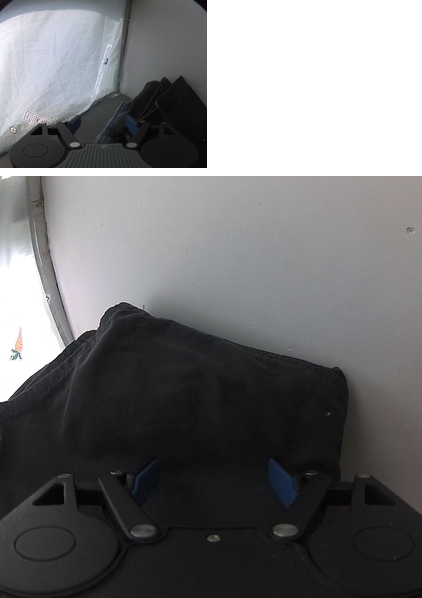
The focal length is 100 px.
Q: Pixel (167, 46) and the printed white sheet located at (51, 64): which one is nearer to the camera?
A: The printed white sheet located at (51, 64), I think.
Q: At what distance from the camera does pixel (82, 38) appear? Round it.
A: I'd estimate 23 cm.
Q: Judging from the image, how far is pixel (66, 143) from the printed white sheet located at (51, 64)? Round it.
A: ~22 cm
